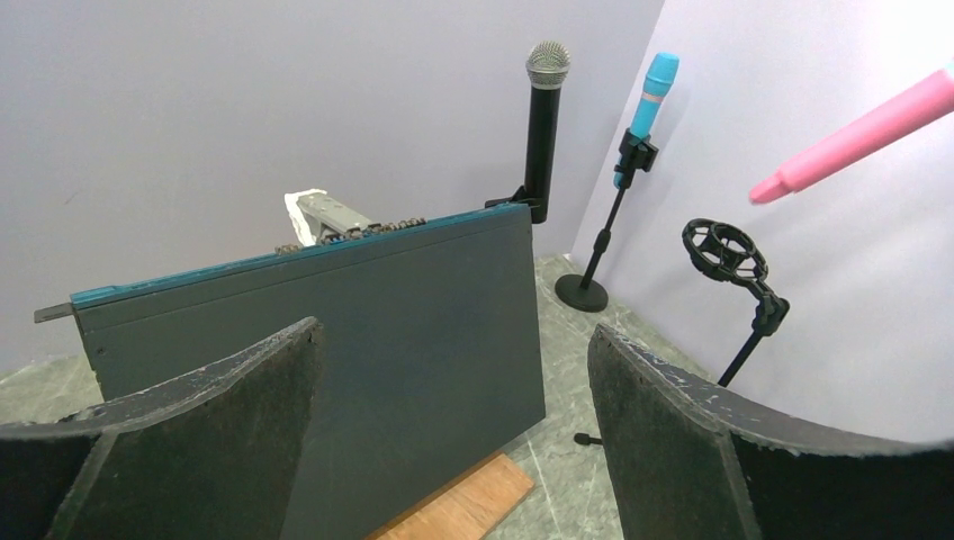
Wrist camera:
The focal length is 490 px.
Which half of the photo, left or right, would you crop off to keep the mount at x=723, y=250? left
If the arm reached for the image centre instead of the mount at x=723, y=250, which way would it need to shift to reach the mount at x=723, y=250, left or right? right
